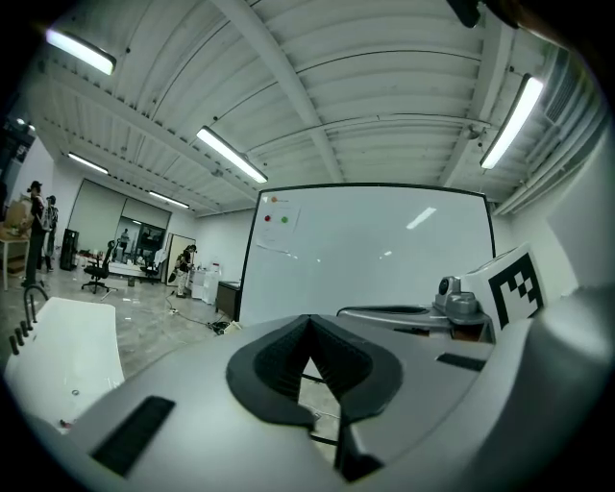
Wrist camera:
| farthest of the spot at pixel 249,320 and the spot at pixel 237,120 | spot at pixel 237,120 |
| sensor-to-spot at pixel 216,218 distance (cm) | 443 |
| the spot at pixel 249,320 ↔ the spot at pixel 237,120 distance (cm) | 215 |
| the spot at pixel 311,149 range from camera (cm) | 185 |
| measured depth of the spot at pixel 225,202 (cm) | 406 |
